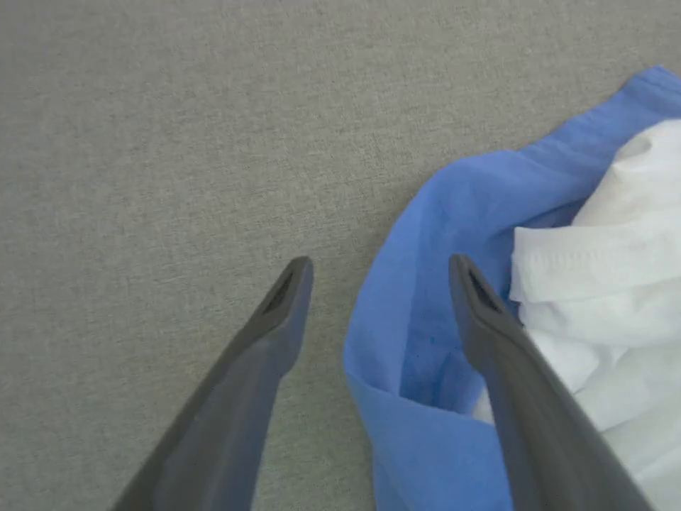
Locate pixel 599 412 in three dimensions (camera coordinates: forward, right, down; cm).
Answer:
(15.6, 12.3, 7.5)

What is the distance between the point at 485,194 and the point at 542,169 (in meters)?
0.04

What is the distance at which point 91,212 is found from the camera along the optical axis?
18.7 cm

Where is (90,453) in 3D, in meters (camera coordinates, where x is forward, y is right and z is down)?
(0.180, -0.125, 0.099)

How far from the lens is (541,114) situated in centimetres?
18.1

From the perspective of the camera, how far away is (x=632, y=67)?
0.595ft

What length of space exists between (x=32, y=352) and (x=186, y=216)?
105 mm

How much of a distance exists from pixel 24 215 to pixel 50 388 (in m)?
0.09

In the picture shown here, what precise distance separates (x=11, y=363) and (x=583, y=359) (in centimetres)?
28.1

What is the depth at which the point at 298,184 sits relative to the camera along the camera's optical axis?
0.598 feet

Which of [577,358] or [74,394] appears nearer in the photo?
[577,358]

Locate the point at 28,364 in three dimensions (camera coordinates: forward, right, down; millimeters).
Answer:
(184, -159, 56)

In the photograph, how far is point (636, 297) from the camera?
5.46 inches

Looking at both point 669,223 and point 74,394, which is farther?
point 74,394

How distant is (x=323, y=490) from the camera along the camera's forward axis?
0.573 feet

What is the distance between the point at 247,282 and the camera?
180 mm

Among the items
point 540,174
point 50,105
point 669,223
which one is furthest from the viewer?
point 50,105

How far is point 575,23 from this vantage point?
18.6cm

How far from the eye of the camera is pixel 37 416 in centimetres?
18.2

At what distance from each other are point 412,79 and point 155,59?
5.60 inches

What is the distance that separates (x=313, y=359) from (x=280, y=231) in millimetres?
67

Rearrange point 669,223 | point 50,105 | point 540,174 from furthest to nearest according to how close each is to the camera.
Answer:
1. point 50,105
2. point 540,174
3. point 669,223

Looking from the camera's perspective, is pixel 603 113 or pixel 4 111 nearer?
pixel 603 113
